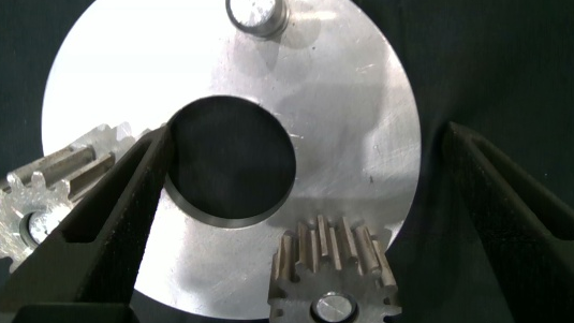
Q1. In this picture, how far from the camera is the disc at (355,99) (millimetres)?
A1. 116

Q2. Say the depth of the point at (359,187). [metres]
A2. 0.127

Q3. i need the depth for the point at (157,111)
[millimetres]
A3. 116

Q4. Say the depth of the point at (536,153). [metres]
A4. 0.125

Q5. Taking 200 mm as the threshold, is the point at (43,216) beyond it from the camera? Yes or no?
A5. No.

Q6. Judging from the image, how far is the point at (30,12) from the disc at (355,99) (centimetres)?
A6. 11.9

